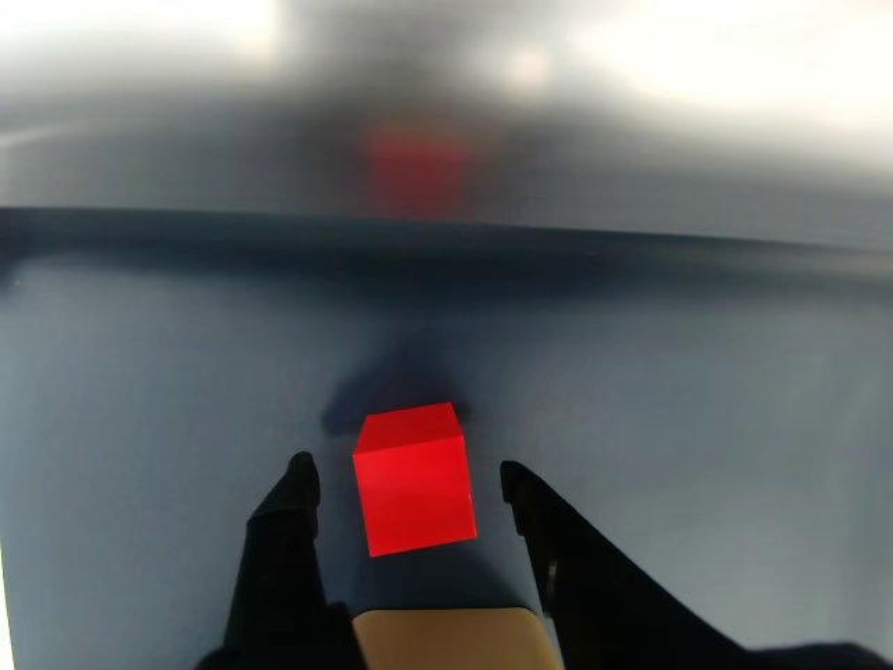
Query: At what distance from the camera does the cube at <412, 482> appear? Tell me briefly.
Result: Around 103 millimeters.
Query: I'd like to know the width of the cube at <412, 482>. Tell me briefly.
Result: About 33 millimeters across.
